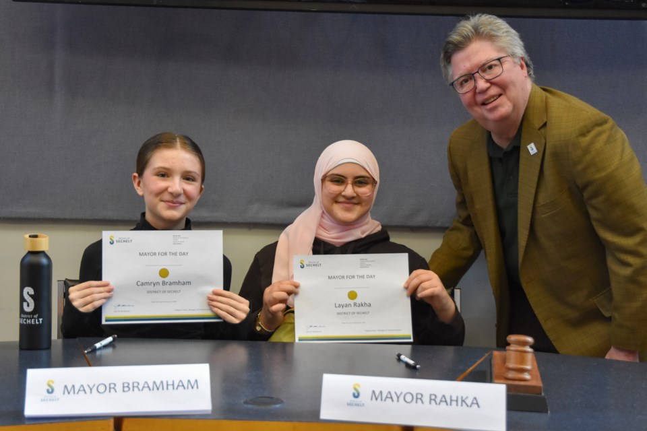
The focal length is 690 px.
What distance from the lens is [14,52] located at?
10.5 feet

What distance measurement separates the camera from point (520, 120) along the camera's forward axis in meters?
2.60

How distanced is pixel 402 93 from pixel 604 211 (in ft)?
3.83

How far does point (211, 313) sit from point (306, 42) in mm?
1570

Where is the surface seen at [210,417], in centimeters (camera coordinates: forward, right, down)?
(134, -22, 39)

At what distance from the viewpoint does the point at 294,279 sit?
216cm

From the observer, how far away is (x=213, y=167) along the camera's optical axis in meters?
3.23

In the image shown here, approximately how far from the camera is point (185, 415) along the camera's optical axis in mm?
1363

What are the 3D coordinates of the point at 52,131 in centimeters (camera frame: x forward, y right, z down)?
(321, -126, -39)

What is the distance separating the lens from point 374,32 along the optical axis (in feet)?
10.5

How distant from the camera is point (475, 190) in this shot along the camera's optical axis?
2.74 metres

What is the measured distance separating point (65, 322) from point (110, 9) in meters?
1.62

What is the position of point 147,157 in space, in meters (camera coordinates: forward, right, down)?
(2.58, -0.66, -0.22)

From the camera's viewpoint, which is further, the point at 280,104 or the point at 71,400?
the point at 280,104

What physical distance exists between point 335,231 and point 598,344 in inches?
41.9

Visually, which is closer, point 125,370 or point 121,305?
point 125,370

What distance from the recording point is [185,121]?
126 inches

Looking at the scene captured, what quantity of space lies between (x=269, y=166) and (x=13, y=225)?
1243mm

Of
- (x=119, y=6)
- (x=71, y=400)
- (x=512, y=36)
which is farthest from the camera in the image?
(x=119, y=6)

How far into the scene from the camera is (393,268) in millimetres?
2150

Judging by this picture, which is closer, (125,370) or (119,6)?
(125,370)

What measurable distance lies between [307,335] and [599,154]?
1.19m

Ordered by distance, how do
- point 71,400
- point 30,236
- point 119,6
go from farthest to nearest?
point 119,6 → point 30,236 → point 71,400
